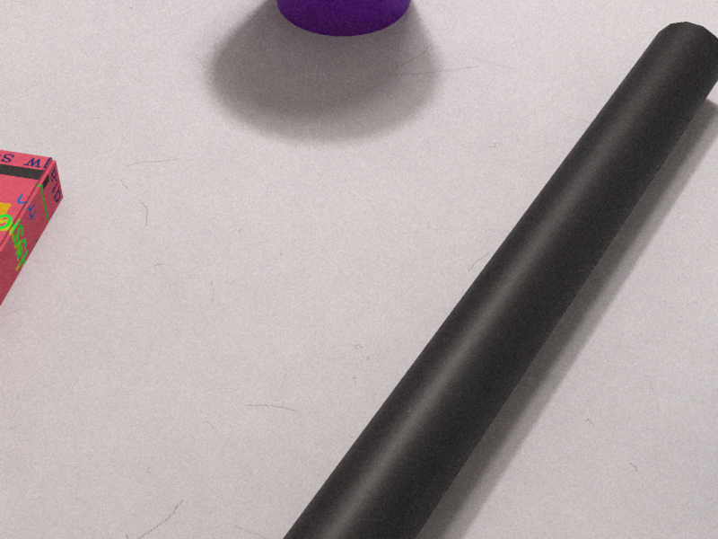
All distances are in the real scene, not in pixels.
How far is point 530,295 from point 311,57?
15.3cm

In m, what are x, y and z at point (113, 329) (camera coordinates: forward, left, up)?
(0.391, 0.068, -0.017)

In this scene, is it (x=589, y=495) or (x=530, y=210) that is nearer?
(x=589, y=495)

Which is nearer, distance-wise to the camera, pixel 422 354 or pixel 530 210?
pixel 422 354

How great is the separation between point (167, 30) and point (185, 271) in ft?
0.404

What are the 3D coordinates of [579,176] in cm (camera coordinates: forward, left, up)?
(39.8, -6.3, 2.6)

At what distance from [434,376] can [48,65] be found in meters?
0.208

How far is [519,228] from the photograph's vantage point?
1.269ft

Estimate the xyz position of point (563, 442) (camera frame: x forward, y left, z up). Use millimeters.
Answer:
(362, -53, -45)

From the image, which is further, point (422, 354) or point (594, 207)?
point (594, 207)

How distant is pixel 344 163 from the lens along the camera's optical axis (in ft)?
1.450

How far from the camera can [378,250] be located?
16.29 inches

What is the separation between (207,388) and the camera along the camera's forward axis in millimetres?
375

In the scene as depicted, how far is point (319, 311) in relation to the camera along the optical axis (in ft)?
1.298

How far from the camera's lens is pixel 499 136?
0.452 m

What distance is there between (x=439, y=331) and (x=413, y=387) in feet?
0.078

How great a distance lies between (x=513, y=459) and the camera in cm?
35.8

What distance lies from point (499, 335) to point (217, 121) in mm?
146

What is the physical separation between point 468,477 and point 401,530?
39 mm

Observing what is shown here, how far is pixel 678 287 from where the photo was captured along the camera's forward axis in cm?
40.2

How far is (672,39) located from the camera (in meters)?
0.447
